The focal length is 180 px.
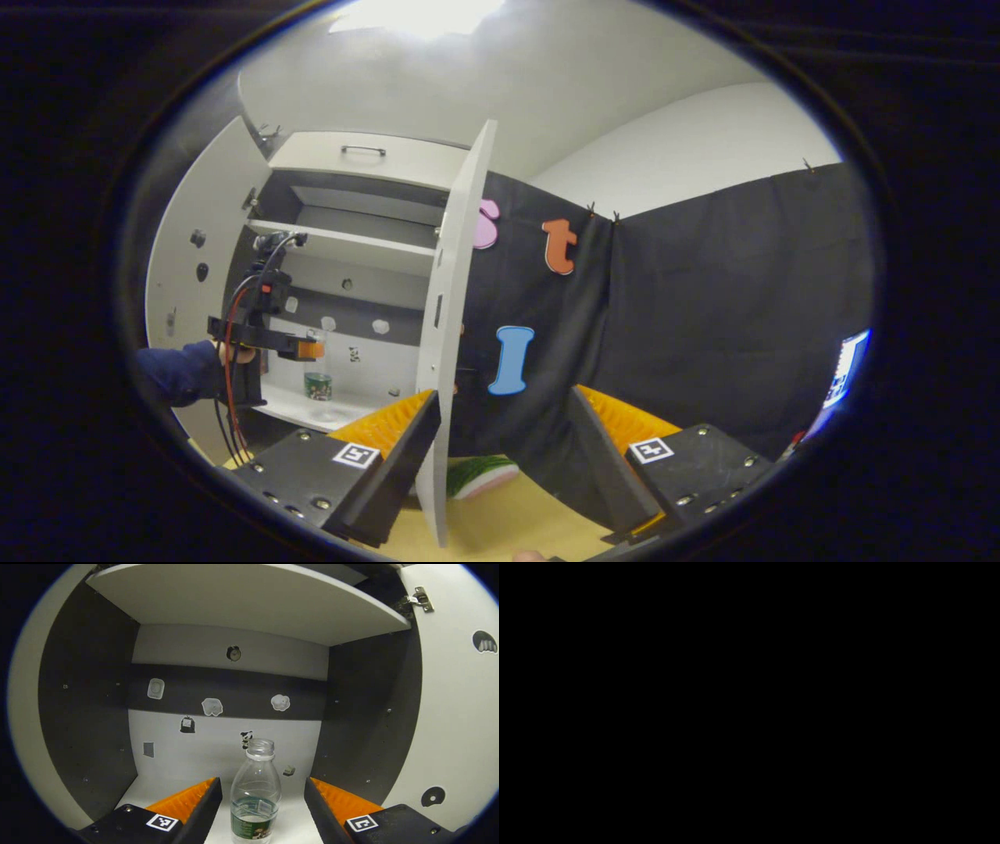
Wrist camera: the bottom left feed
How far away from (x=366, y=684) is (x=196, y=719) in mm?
353

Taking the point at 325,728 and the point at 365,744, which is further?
the point at 325,728

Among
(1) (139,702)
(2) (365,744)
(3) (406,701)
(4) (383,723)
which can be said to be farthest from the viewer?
(1) (139,702)

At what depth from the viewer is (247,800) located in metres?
0.16

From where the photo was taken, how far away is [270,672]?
1.200ft

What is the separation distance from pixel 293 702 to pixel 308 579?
290 millimetres

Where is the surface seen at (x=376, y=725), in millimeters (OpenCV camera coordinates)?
(217, 42, 240)

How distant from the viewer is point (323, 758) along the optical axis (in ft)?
1.24

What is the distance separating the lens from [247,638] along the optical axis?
0.35 meters

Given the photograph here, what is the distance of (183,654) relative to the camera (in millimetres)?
333

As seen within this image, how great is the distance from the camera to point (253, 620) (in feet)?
0.97

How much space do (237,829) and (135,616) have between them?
1.462 feet

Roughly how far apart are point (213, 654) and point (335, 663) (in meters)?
0.28

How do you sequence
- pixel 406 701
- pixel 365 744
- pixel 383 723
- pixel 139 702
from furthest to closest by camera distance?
pixel 139 702 > pixel 365 744 > pixel 383 723 > pixel 406 701

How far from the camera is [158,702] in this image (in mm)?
340

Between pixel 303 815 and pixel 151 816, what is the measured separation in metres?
0.32

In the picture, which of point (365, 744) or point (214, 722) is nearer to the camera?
point (365, 744)

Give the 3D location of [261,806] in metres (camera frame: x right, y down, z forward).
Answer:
(0.011, 0.126, 0.160)

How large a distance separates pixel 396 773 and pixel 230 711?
0.34 m

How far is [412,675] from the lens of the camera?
0.564 ft

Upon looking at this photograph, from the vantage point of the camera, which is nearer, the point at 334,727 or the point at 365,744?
the point at 365,744

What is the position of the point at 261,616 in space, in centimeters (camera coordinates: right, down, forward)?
(2.0, -17.8, 27.5)

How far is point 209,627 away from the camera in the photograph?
33.2 centimetres
